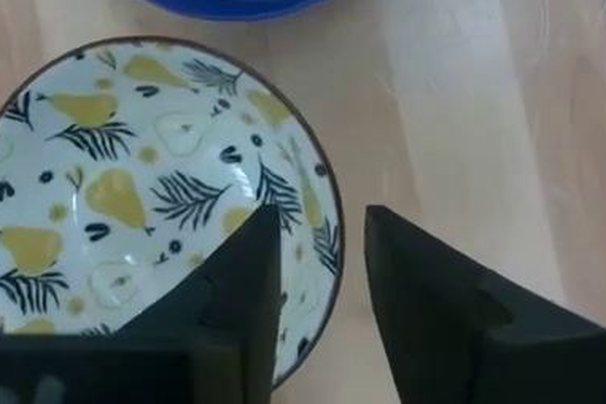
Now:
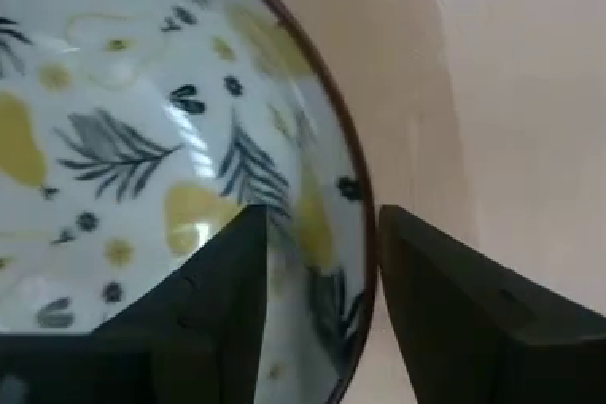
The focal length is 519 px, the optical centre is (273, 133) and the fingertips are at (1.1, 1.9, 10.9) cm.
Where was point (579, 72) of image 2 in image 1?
[487, 146]
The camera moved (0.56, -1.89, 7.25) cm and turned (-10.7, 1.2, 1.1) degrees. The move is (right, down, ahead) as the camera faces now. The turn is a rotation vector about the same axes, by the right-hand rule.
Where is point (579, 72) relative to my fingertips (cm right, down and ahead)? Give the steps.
Same point in image 1: (487, 146)
Lens distortion: small
Without the rotation = (487, 146) rotated by (10.7, -1.2, -1.1) degrees = (476, 45)
Shift in x = 476 − 579 = -103 px
Pixels from centre = 476 − 273 = 203 px
Depth = (focal length × move right − pixels from centre × move ahead) / shift = (519 × 0.56 − 203 × 7.25) / (-103) = (290.64 − 1471.75) / (-103) = -1181.11 / (-103) = 11.5 cm
Right of the camera = (x − centre x) × depth / focal length = (579 − 273) × 11.5 / 519 = 6.8 cm
Down from the camera = (y − centre y) × depth / focal length = (72 − 133) × 11.5 / 519 = -1.4 cm
From the fingertips = (right, down, depth) − fingertips = (6.8, -1.4, 11.5) − (1.1, 1.9, 10.9) = (5.7, -3.3, 0.6) cm
Is that point where the fingertips would close? no
